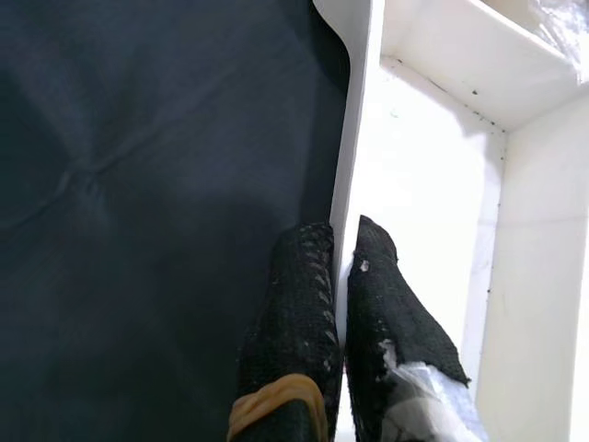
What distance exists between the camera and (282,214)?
0.140 meters

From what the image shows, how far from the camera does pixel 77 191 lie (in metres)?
0.129

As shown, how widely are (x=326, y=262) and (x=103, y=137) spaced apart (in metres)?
0.104

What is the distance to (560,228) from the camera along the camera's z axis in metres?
0.151

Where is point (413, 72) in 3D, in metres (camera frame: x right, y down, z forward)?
(0.056, -0.067, 0.170)

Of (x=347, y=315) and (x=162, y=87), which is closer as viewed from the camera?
(x=347, y=315)

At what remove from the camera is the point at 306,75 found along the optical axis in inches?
6.04

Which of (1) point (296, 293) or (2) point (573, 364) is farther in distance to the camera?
(2) point (573, 364)

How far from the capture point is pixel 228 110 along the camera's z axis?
0.472 feet

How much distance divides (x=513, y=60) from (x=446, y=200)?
0.064 meters

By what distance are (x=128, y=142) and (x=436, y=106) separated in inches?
5.37

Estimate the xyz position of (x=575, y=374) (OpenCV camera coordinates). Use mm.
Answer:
(100, 56, 128)

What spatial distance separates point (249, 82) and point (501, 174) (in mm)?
129

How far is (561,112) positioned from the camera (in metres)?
0.162

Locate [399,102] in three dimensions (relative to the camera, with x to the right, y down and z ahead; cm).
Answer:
(4.8, -5.0, 16.4)

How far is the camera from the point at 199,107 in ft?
0.466

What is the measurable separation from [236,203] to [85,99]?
0.067 metres

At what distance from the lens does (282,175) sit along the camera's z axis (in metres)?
0.143

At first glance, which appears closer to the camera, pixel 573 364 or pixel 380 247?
pixel 380 247

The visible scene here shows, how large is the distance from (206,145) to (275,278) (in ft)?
0.287

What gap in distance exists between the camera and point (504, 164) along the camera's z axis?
0.182m
